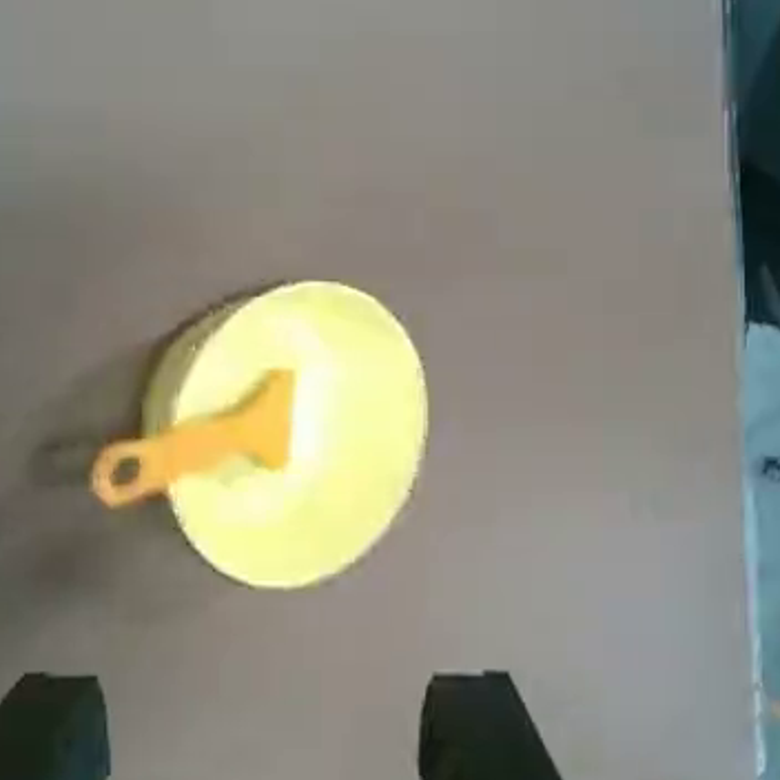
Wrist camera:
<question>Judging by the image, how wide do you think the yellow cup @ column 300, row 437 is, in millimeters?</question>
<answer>The yellow cup @ column 300, row 437: about 118 millimeters.</answer>
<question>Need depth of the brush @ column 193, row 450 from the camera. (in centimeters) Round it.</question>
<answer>It's about 30 centimeters away.</answer>
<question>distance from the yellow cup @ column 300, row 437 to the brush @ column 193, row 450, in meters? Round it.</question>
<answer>About 0.08 meters apart.</answer>
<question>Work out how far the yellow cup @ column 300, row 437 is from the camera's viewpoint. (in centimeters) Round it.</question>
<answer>Its depth is about 37 centimeters.</answer>
